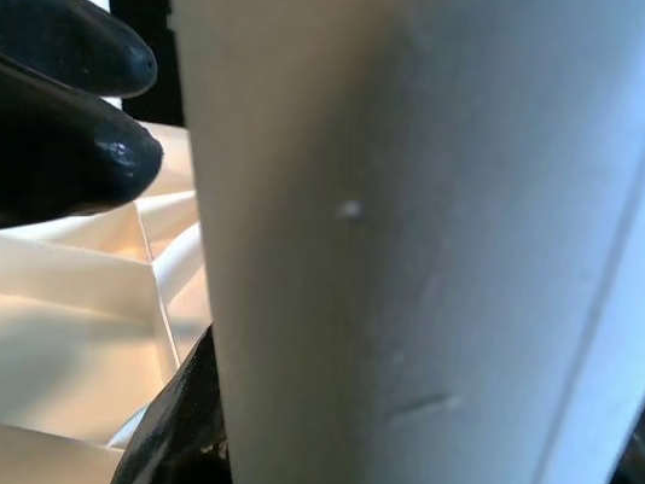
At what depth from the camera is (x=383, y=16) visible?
3.7 centimetres

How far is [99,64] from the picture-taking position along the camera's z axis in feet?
0.440

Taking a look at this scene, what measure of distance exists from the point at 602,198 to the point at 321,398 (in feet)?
0.109

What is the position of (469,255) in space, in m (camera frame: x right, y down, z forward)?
(0.013, 0.001, 0.043)

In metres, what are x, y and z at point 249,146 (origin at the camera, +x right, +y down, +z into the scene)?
(-0.007, -0.009, 0.046)

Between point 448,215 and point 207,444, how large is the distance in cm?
4.1

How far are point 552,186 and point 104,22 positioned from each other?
0.131 metres

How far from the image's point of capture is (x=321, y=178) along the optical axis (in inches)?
1.72

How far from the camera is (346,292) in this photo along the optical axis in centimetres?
4.7

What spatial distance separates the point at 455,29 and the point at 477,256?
0.019 metres

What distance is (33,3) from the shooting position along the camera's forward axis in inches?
4.74

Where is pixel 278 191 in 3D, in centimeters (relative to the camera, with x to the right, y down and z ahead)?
(-0.4, -0.5, 4.6)

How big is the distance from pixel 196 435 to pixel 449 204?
0.042 meters

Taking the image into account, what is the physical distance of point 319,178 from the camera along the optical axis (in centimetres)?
4.4

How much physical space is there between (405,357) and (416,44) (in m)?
0.029

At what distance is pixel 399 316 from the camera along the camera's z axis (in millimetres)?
47

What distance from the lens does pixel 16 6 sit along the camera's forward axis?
0.118 metres

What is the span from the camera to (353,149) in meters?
0.042
